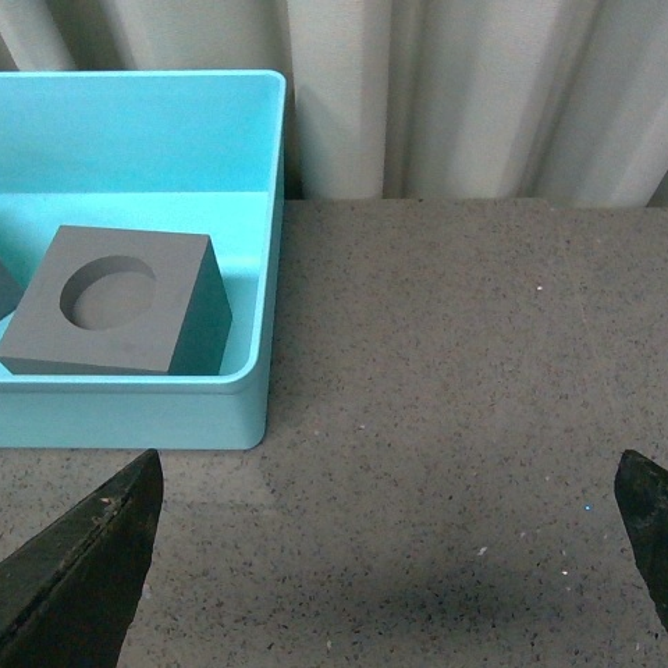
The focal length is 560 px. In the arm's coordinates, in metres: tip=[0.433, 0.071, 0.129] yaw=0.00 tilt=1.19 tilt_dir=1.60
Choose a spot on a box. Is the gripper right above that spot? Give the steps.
Box: at (252, 405)
Going straight down, the gripper lands at: (367, 656)
Offset right in the image: about -0.055 m
Offset up in the image: about 0.100 m
Image right, in the arm's axes = (cos(yaw), sin(yaw)) = (cos(0.00), sin(0.00)) = (1.000, 0.000)
Image up, in the arm's axes = (-sin(yaw), cos(yaw)) = (0.000, 1.000)
Move = offset right * image right + offset up * image up = -0.055 * (1.000, 0.000) + 0.100 * (0.000, 1.000) = (-0.055, 0.100) m
Target = tip + move = (0.433, 0.071) + (-0.055, 0.100) = (0.378, 0.171) m
Length of the move = sqrt((-0.055)^2 + 0.100^2) = 0.114 m
Lined up (within 0.02 m)? 0.114 >= 0.02, so no
